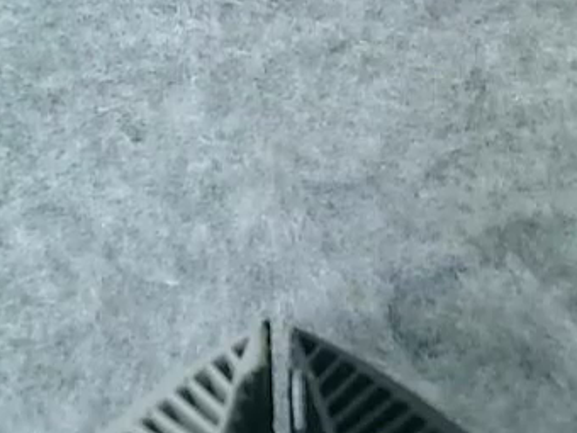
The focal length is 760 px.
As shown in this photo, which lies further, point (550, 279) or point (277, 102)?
point (277, 102)

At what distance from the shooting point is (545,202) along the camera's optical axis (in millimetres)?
192

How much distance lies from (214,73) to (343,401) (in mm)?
124

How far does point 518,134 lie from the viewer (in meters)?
0.20

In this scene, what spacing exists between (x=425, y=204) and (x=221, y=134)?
0.06 meters

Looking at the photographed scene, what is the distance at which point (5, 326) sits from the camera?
181 mm

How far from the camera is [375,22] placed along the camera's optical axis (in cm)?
21.9

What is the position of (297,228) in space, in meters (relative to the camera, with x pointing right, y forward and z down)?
(0.002, 0.190, 0.003)

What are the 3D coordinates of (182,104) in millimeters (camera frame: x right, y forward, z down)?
(-28, 207, -30)

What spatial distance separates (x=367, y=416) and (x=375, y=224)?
0.09m

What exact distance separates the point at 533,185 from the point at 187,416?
0.409 ft

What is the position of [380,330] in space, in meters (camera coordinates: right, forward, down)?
(0.022, 0.177, 0.027)

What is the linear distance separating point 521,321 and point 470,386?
20 mm

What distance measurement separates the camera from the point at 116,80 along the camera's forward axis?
8.31 inches

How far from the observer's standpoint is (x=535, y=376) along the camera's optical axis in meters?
0.17

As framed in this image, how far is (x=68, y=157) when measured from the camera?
0.658 ft

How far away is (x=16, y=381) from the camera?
17.5cm

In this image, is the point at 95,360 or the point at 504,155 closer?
the point at 95,360

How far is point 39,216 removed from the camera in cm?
19.3

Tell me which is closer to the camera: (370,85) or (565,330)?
(565,330)

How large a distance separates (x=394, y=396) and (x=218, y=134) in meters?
0.11
